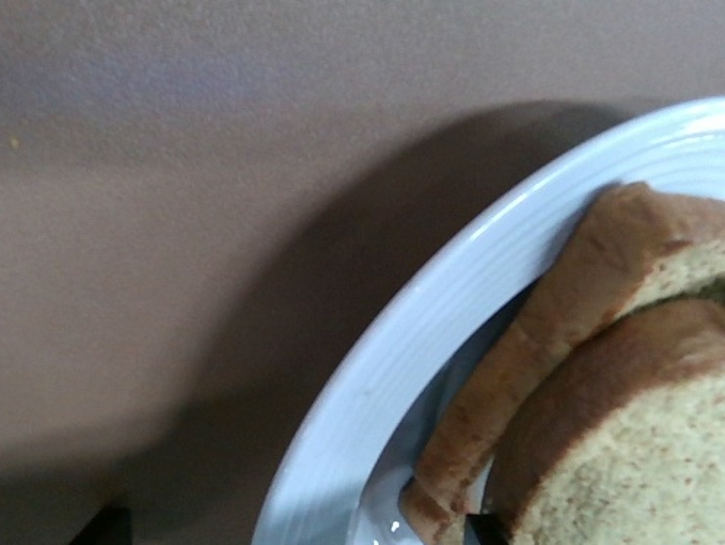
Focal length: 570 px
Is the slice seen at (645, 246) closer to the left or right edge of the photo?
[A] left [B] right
[B]

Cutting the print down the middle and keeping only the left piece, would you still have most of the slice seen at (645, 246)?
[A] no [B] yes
[A]

